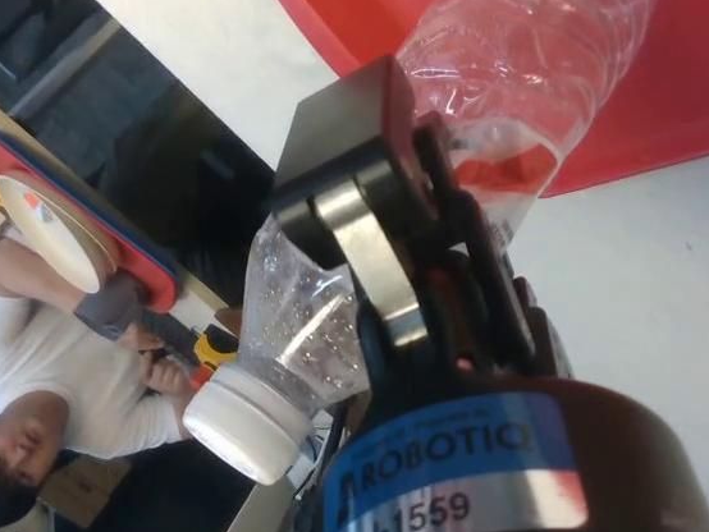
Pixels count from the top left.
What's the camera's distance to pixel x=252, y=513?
Roughly 1.435 m.
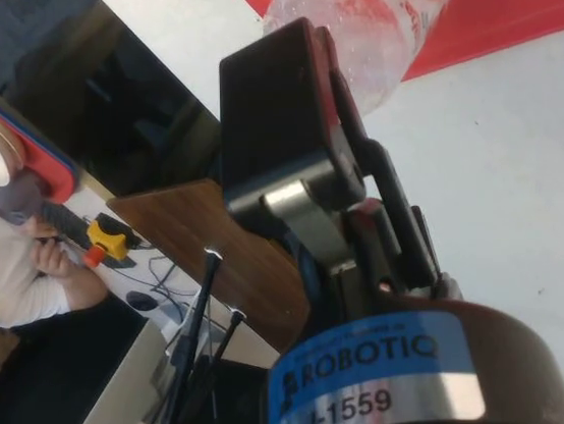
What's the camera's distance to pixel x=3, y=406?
Roughly 3.074 m.
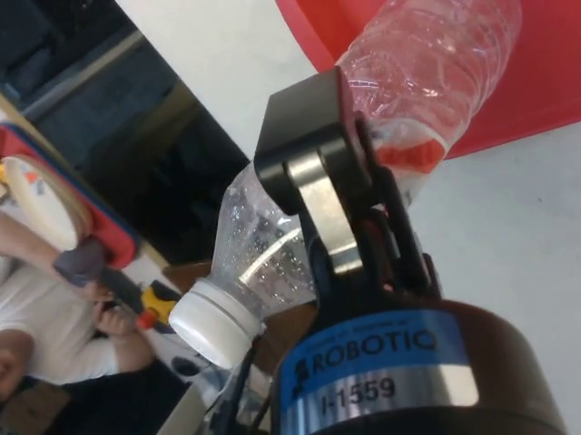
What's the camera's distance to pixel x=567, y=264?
Roughly 0.497 m.
